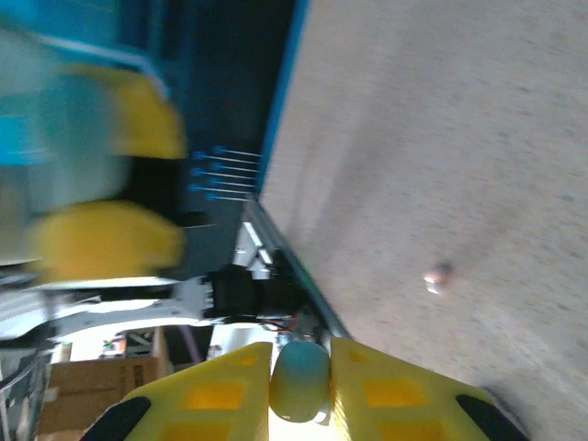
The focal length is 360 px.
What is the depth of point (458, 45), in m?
0.330
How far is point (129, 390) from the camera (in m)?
1.848
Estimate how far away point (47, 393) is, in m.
1.749
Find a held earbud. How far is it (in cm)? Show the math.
Location: (299, 381)
Edge pixels: (296, 421), (304, 341)
Size in the image = √((304 - 296)² + (421 - 341)²) = 80 px
Actual size ≈ 1.8 cm
Depth = focal length · actual size / size in the image = 360 · 1.8 / 80 = 8.1 cm
